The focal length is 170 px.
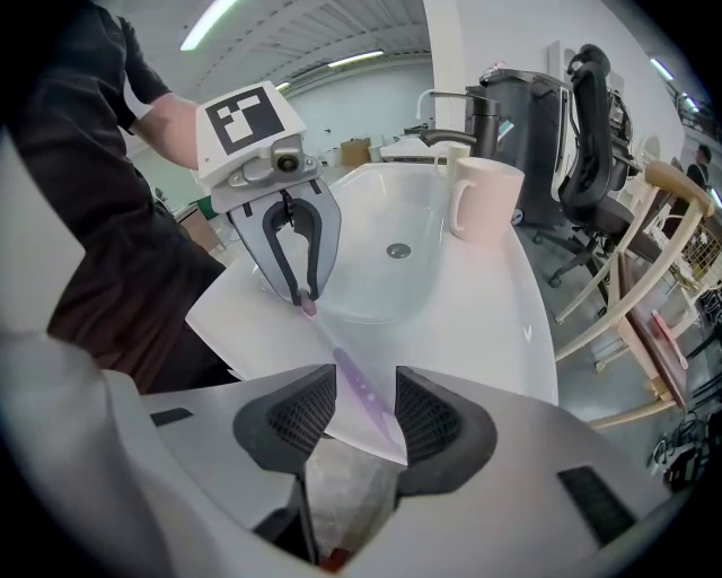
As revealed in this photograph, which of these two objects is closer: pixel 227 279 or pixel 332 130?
pixel 227 279

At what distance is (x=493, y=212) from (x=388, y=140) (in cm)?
519.1

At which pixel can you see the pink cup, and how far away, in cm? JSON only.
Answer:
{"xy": [482, 198], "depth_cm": 15.1}

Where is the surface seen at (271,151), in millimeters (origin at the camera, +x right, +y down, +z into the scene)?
(-73, -104, 106)

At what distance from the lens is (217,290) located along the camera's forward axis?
0.206m

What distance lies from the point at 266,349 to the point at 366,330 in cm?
9.9

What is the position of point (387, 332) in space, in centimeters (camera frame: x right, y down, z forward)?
(2.1, 4.3, 14.3)

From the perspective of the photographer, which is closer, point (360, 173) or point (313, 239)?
point (313, 239)

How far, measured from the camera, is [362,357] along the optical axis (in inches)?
5.20

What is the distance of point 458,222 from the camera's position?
0.186 meters

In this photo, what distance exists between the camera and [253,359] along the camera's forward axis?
13.9cm

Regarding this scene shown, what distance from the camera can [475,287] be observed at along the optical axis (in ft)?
0.502

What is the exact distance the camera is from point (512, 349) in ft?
0.349

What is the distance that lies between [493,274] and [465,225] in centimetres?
6.8

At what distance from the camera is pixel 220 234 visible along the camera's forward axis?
254.8cm

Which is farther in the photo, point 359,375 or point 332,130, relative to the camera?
point 332,130

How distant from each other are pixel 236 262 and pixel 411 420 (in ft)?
1.000

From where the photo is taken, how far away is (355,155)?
3.884 m
